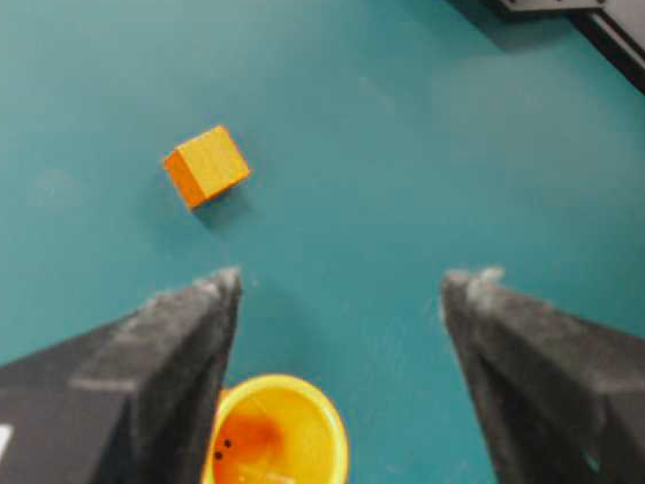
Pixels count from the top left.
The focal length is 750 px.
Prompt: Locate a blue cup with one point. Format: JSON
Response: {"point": null}

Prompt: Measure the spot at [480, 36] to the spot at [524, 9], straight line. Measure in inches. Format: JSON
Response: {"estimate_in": 1.0}

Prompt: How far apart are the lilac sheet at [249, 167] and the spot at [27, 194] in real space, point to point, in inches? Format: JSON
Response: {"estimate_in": null}

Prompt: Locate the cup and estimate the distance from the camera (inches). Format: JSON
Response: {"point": [277, 444], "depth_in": 12.6}

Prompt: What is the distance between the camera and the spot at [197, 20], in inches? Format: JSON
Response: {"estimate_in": 13.9}

